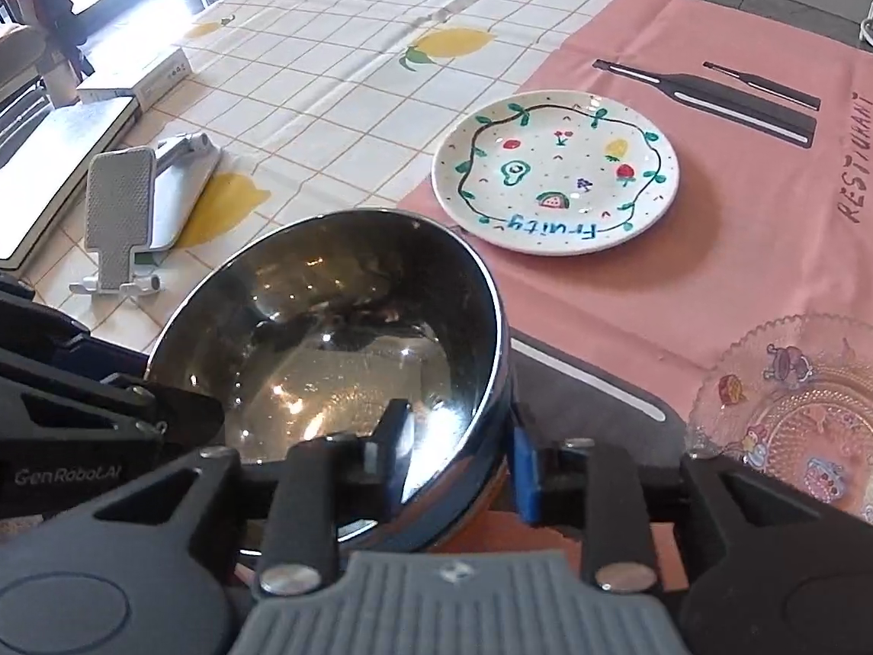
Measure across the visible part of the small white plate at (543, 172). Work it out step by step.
Real size ≈ 14.6 cm
Opposite edges: (432, 173), (679, 173)
Size in pixels = 679 − 432 = 247 px
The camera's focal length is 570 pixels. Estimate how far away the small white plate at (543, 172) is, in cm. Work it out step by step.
Depth = focal length × real size / size in pixels = 570 × 14.6 / 247 = 33.7 cm
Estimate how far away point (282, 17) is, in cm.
55.8
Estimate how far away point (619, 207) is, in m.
0.310
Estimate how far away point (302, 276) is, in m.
0.190
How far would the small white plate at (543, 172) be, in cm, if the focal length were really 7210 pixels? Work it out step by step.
Depth = focal length × real size / size in pixels = 7210 × 14.6 / 247 = 426.2 cm
